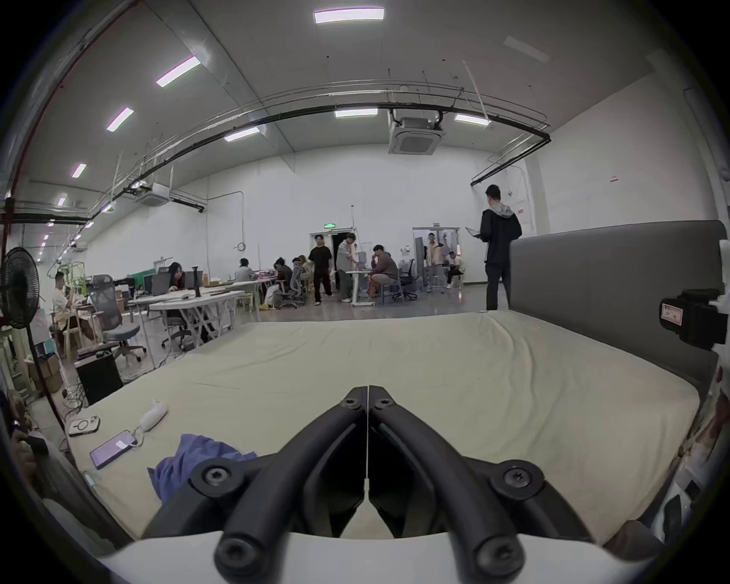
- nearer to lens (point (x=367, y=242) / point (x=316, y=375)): point (x=316, y=375)
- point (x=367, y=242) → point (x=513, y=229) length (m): 5.2
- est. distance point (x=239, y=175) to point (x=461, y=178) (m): 8.3
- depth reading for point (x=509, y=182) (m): 6.5
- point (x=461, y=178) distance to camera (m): 6.7
